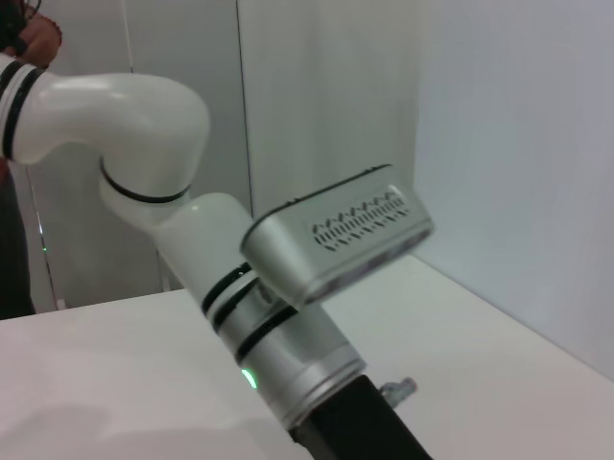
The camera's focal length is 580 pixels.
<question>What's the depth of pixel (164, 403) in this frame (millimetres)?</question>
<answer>~537 millimetres</answer>
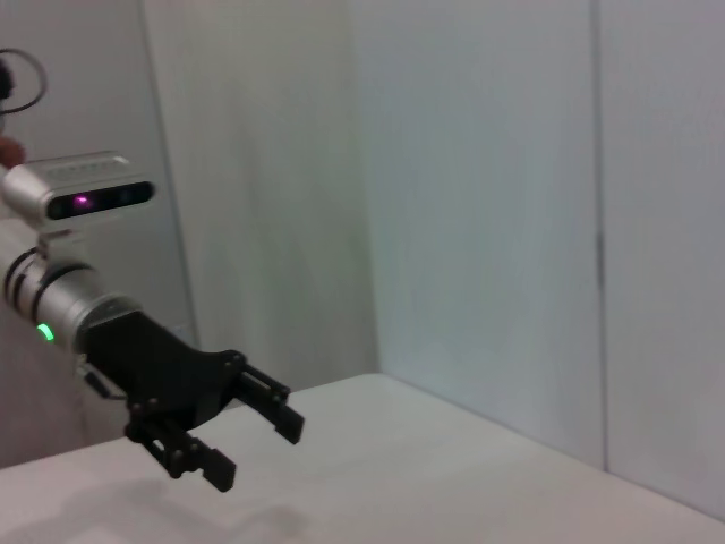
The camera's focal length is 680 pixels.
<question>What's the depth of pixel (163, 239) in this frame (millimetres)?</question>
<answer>~1923 millimetres</answer>
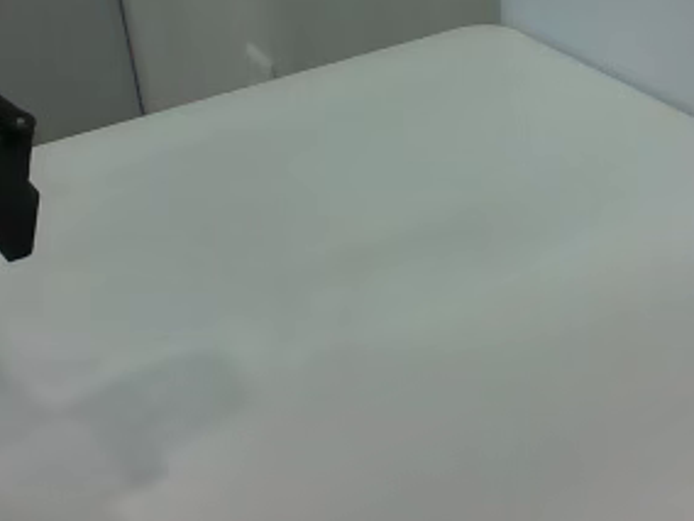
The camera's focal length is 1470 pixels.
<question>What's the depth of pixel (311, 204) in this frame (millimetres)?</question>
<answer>~707 millimetres</answer>
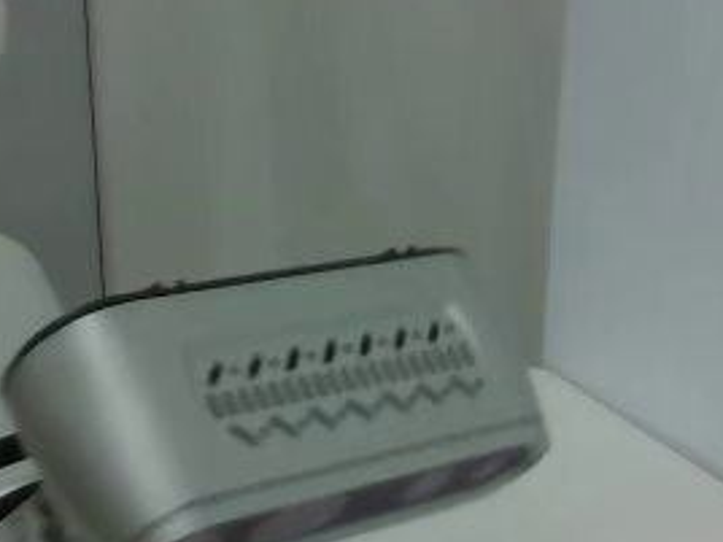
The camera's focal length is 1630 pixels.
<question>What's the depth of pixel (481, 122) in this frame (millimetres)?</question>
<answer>~1177 millimetres</answer>
